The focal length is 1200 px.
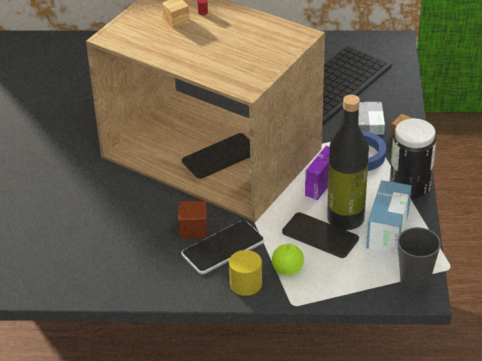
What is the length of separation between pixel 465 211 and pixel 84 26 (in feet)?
4.784

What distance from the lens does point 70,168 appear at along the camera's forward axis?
8.416 feet

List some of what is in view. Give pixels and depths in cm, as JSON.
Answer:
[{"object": "box", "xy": [318, 175], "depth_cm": 242.6}, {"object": "cap", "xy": [202, 7], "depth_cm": 243.3}]

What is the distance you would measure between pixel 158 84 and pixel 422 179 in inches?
25.06

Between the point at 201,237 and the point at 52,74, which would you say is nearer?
the point at 201,237

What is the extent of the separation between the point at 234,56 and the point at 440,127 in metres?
1.897

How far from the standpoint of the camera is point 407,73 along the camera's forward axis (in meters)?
2.791

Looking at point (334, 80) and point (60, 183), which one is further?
point (334, 80)

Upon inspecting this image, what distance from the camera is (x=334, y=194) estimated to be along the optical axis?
235.6cm

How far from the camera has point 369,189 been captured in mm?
2494

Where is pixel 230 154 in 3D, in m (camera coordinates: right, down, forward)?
(-0.022, -0.055, 2.562)

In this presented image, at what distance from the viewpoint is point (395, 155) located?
241.8 centimetres

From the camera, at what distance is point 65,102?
2738 millimetres

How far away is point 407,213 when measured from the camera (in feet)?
7.940

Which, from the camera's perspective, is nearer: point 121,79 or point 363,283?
point 363,283

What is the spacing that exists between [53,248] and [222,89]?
0.472 m

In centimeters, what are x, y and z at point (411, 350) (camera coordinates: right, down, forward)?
(47.8, 47.6, 337.1)

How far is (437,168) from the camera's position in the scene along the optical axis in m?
3.946
